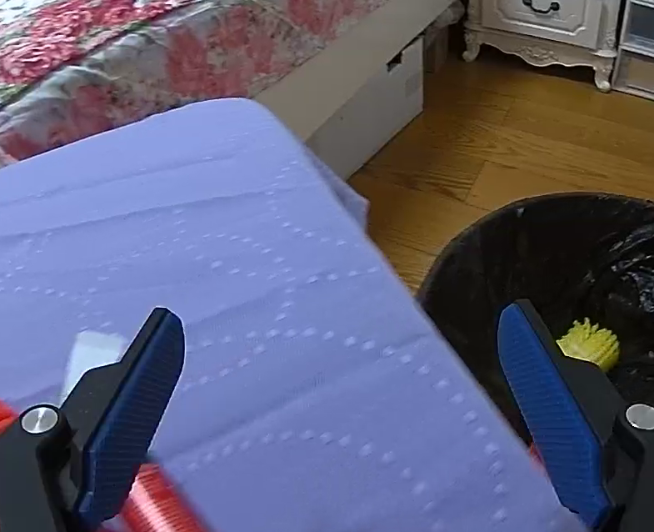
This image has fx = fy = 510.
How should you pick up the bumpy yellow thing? I should reach down into the bin from above and grip it gently, taking care not to snag the plastic liner.
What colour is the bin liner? The bin liner is black.
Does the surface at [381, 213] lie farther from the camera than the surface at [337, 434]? Yes
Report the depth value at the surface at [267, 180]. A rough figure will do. 28 cm
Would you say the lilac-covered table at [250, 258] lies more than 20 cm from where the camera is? Yes
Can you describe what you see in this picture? I see a surface with a lilac cover between my gripper's two fingers, a black-lined bin holding something bright yellow on the right, and a floral-covered bed and a white cabinet on a wooden floor behind.
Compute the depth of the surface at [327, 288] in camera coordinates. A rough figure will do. 22 cm
